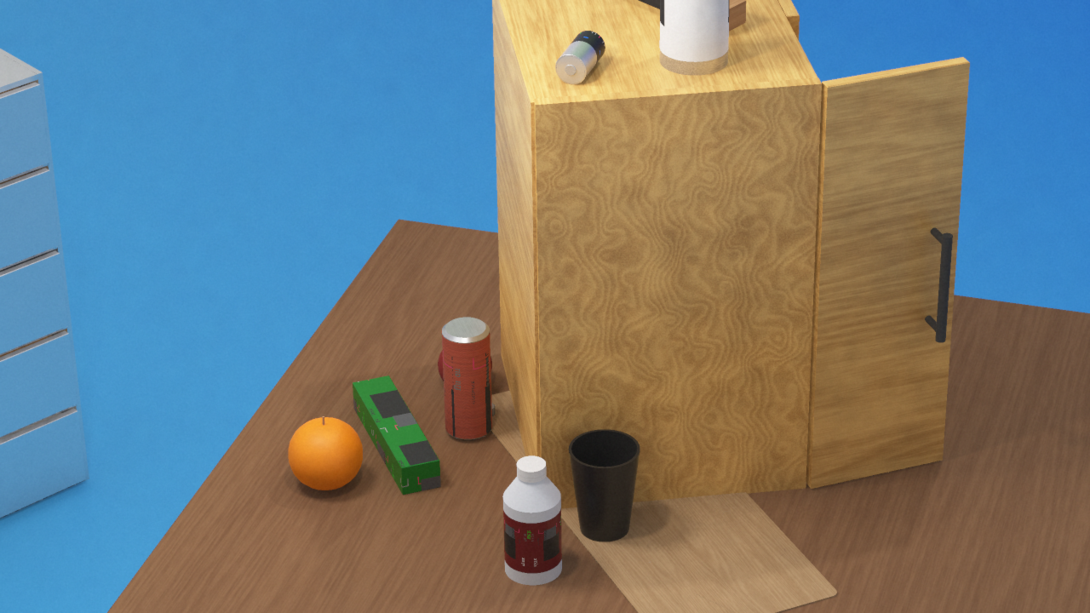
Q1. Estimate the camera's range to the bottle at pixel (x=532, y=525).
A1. The camera is 2.84 m from the bottle at pixel (x=532, y=525).

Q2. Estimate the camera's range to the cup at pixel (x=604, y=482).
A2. The camera is 2.89 m from the cup at pixel (x=604, y=482).

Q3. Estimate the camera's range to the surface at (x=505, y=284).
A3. The camera is 3.15 m from the surface at (x=505, y=284).

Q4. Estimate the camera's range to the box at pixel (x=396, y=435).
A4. The camera is 3.06 m from the box at pixel (x=396, y=435).

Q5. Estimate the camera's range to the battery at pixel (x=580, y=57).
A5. The camera is 2.77 m from the battery at pixel (x=580, y=57).

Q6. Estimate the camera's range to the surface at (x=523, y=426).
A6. The camera is 3.08 m from the surface at (x=523, y=426).

